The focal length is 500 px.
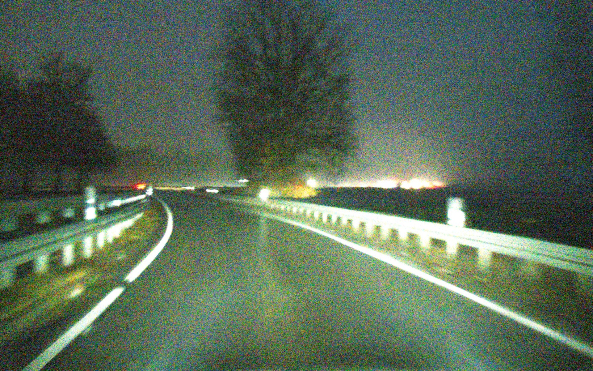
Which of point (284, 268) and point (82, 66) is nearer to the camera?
point (284, 268)

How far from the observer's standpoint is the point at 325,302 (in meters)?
6.55

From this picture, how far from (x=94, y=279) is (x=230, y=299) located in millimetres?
2677

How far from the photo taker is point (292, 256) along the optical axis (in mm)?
10711

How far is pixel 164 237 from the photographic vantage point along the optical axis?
14.5 m

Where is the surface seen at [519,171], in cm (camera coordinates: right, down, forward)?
(565, -27, 1293)

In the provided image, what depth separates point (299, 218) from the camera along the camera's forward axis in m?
22.5

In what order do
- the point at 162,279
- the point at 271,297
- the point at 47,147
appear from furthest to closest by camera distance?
the point at 47,147, the point at 162,279, the point at 271,297

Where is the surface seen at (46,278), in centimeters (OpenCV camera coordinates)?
(-379, 135, 742)

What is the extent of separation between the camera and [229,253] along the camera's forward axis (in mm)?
11259

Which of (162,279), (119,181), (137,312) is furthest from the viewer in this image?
(119,181)

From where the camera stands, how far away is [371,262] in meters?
10.0

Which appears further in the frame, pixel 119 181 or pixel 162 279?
pixel 119 181

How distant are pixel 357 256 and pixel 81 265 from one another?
5.52 metres

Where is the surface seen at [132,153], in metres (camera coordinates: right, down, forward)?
(-3.09, -0.51, 9.14)

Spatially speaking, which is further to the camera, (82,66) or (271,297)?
(82,66)

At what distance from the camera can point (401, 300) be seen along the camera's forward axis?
262 inches

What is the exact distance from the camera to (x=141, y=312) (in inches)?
246

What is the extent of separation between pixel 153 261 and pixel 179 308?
4.36 m

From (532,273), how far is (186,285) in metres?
5.53

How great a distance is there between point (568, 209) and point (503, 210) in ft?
5.01

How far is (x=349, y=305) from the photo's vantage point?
6.35m

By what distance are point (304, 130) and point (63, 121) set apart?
16348 mm
